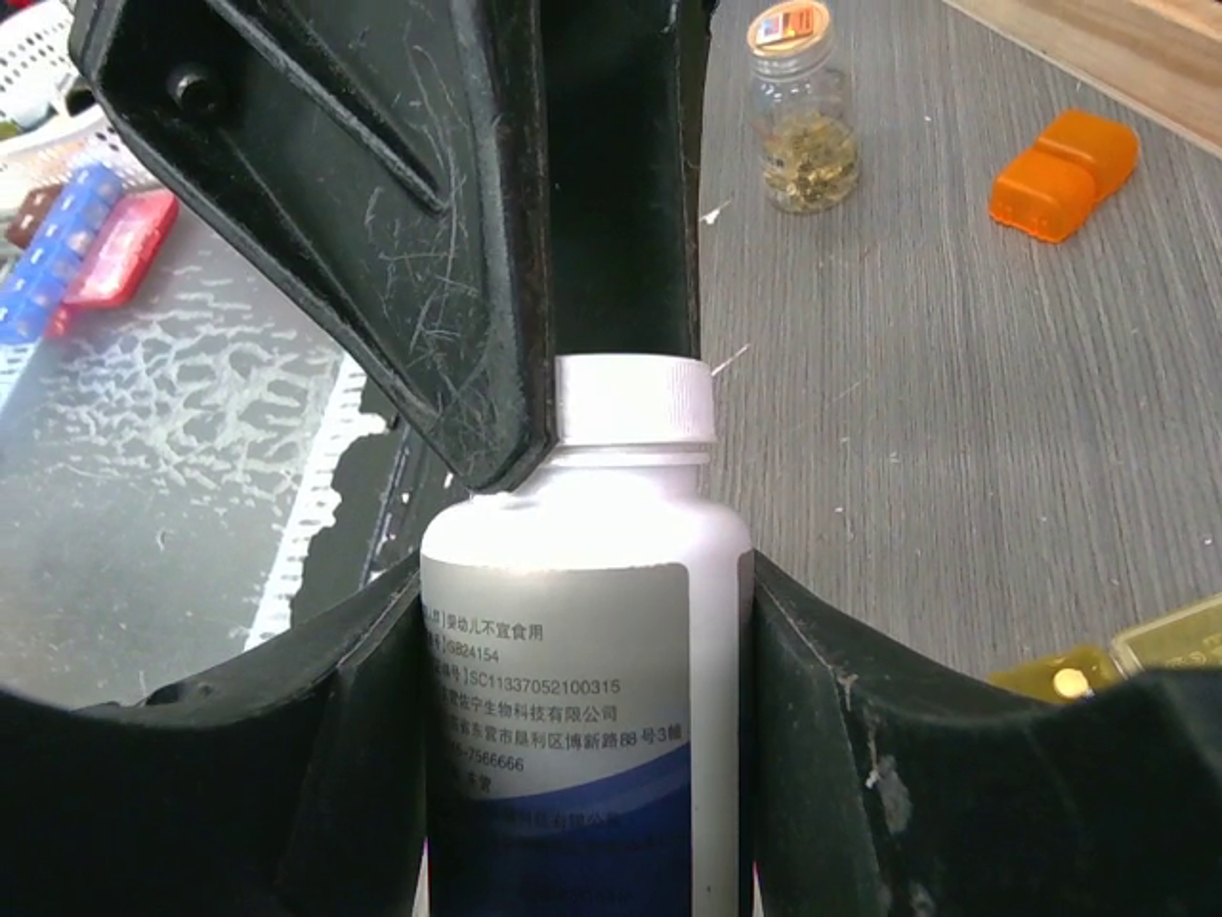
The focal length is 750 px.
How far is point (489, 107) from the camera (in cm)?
8.8
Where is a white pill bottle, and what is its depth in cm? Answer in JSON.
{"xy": [587, 593], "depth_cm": 9.1}
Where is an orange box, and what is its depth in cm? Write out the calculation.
Pixel: (1041, 199)
Edges: (997, 175), (1088, 215)
Size in pixels = √((1088 - 997)² + (215 - 175)²) = 99 px
Actual size ≈ 4.4 cm
Distance from the camera = focal length · actual size / size in pixels = 750 · 4.4 / 99 = 33.3 cm
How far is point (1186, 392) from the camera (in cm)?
29.9
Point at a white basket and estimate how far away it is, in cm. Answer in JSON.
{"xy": [41, 157], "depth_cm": 62.6}
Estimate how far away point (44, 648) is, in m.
0.449
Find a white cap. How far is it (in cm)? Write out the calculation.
Pixel: (617, 400)
Edges: (635, 353), (636, 443)
Size in pixels = √((636 - 635)² + (443 - 353)²) = 90 px
Actual size ≈ 1.2 cm
Distance from the camera = focal length · actual size / size in pixels = 750 · 1.2 / 90 = 10.0 cm
